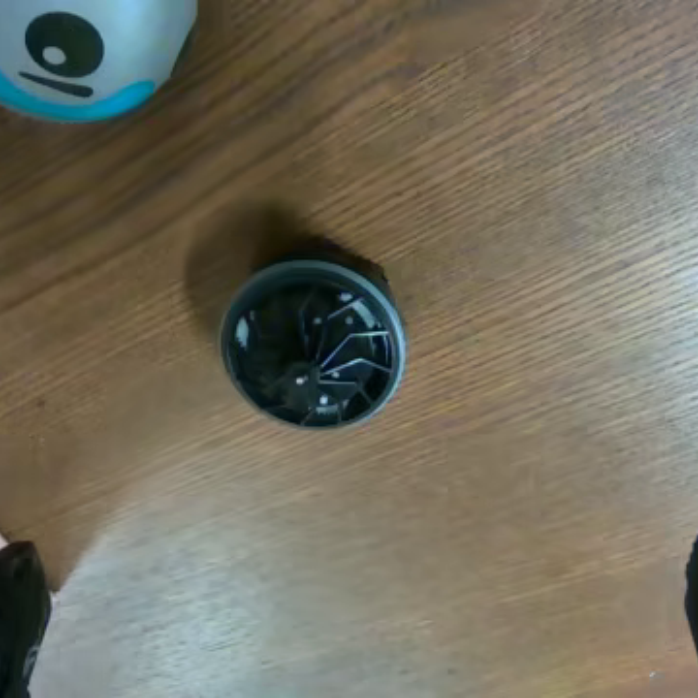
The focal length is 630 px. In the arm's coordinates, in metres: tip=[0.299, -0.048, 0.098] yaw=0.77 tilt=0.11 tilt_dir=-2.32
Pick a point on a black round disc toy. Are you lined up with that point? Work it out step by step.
Black round disc toy: at (313, 338)
Going straight down, the gripper lands at: (385, 343)
Gap right in the picture ≈ -0.020 m
Gap up in the picture ≈ 0.001 m
Picture right, in the arm's axes = (cos(yaw), sin(yaw)) = (cos(0.77), sin(0.77)) = (0.718, 0.696)
Picture up, in the arm's axes = (-sin(yaw), cos(yaw)) = (-0.696, 0.718)
Move = gap right × picture right + gap up × picture up = -0.020 × (0.718, 0.696) + 0.001 × (-0.696, 0.718) = (-0.015, -0.013) m
New position = tip + move = (0.299, -0.048) + (-0.015, -0.013) = (0.284, -0.061) m
Distance to move = √((-0.015)² + (-0.013)²) = 0.01985 m
Lined up (within 0.02 m)? 0.01985 < 0.02, so yes
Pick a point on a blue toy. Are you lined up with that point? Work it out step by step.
Blue toy: at (68, 59)
Going straight down, the gripper lands at: (385, 343)
Gap right in the picture ≈ -0.062 m
Gap up in the picture ≈ 0.071 m
Picture right, in the arm's axes = (cos(yaw), sin(yaw)) = (cos(0.77), sin(0.77)) = (0.718, 0.696)
Picture up, in the arm's axes = (-sin(yaw), cos(yaw)) = (-0.696, 0.718)
Move = gap right × picture right + gap up × picture up = -0.062 × (0.718, 0.696) + 0.071 × (-0.696, 0.718) = (-0.094, 0.008) m
New position = tip + move = (0.299, -0.048) + (-0.094, 0.008) = (0.205, -0.040) m
Distance to move = √((-0.094)² + 0.008²) = 0.094 m
Lined up (within 0.02 m)? 0.094 ≥ 0.02, so no
